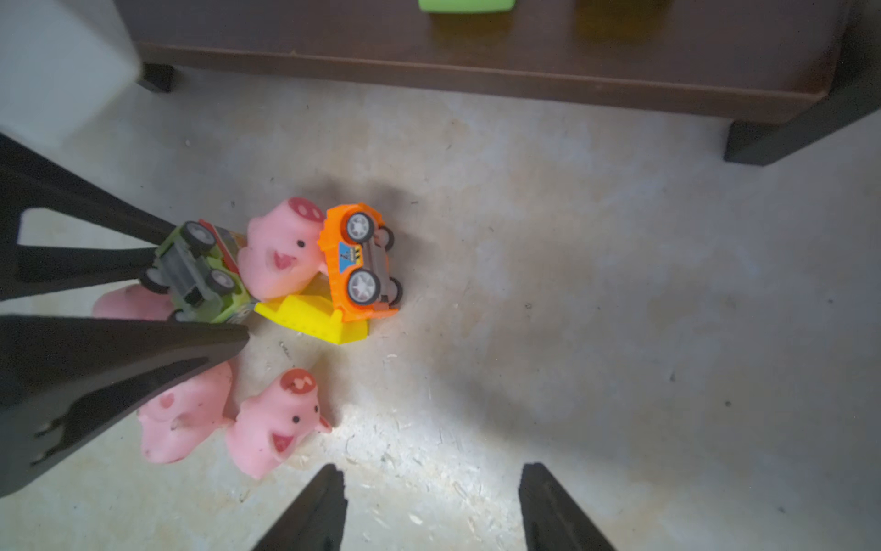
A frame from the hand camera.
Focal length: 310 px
The green truck at <195, 272> is where the orange truck at <363, 260> has to end up. Which way does it move, left or right?
A. right B. left
B. left

Would the fingertips end up short of the green truck at <195, 272> if the gripper moved forward exactly 12 cm?
A. No B. Yes
A. No

Does the yellow tipper at <315, 319> lie within 10 cm of the gripper's fingertips in a direct line?
A. No B. Yes
B. Yes

Advancing 2 cm: do the gripper fingertips stop short of the orange truck at <363, 260>?
A. No B. Yes
B. Yes

